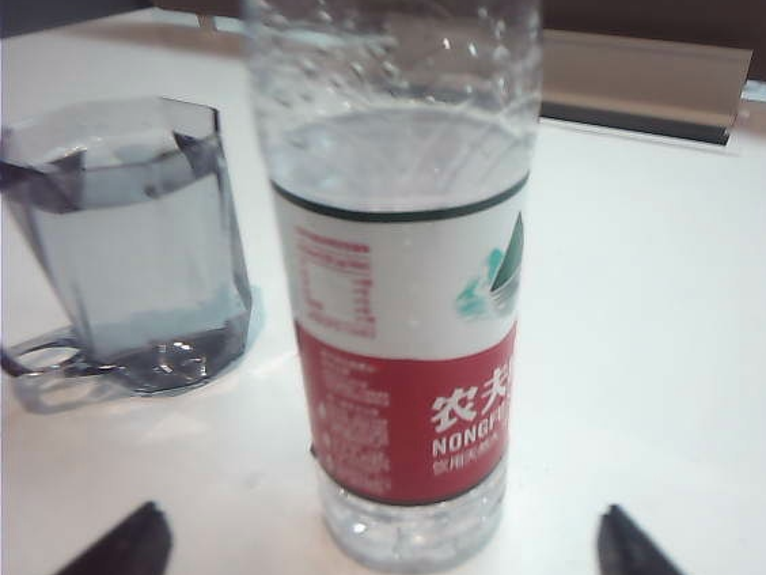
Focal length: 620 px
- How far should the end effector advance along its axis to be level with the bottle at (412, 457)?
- 4.9 centimetres.
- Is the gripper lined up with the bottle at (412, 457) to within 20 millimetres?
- no
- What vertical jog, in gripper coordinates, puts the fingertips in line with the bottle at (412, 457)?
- Down: 3.7 centimetres.
